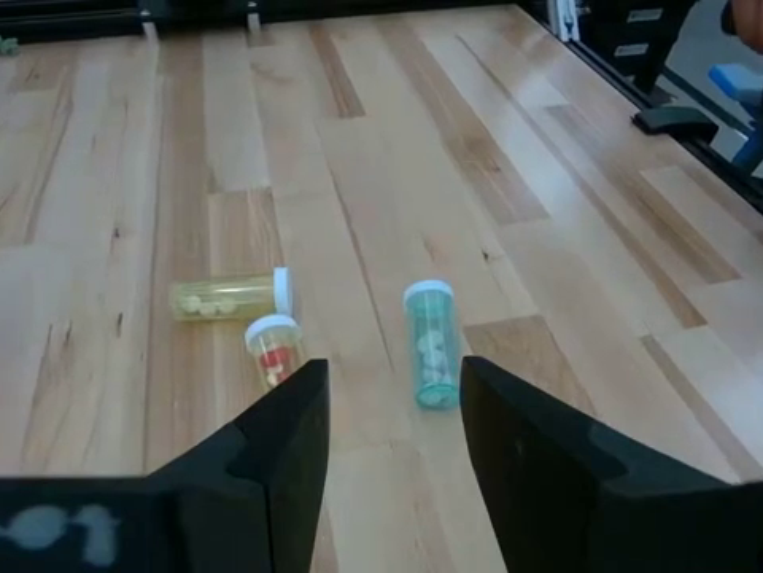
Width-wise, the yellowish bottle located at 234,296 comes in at 2cm.
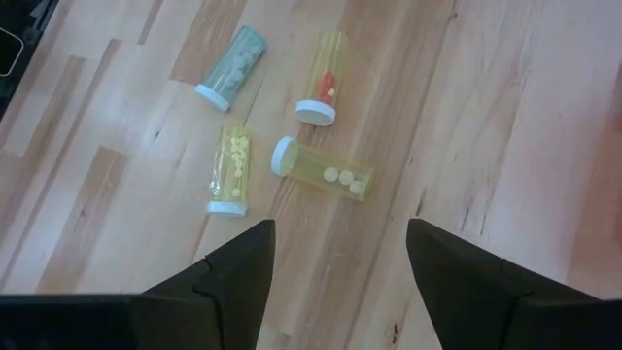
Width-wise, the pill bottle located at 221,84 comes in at 2cm.
